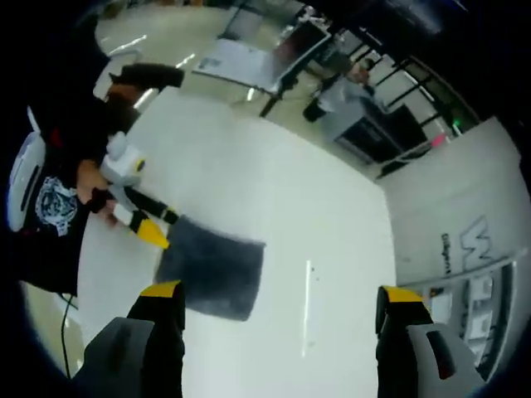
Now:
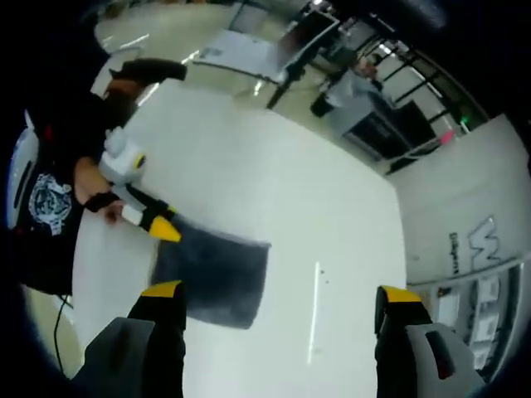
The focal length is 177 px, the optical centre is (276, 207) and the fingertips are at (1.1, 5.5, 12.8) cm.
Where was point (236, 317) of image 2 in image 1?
[235, 309]
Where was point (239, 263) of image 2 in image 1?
[236, 261]
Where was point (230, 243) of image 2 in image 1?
[227, 241]
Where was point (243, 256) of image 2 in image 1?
[240, 254]
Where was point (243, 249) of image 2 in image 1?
[240, 247]
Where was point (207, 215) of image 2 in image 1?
[204, 215]
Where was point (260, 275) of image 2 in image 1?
[257, 272]
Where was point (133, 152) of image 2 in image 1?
[133, 156]
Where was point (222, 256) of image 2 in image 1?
[221, 254]
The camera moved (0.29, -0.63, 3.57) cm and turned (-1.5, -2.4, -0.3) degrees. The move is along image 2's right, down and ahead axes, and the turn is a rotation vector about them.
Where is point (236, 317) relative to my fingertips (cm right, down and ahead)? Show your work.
In image 1: (235, 309)
Lens distortion: too large to triangulate
Depth: about 27.7 cm
Right of the camera: about -7.5 cm
Down from the camera: about 20.4 cm
From the fingertips = (right, down, depth) - fingertips = (-7.5, 20.4, 27.7) - (1.1, 5.5, 12.8) = (-8.6, 14.9, 14.9) cm
Would closing now pinch that exact spot? no
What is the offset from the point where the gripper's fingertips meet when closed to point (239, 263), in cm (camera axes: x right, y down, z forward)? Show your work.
In image 1: (236, 261)
Lens distortion: too large to triangulate
Depth: about 31.3 cm
Right of the camera: about -6.9 cm
Down from the camera: about 10.4 cm
From the fingertips = (right, down, depth) - fingertips = (-6.9, 10.4, 31.3) - (1.1, 5.5, 12.8) = (-8.0, 4.9, 18.5) cm
Would closing now pinch that exact spot? no
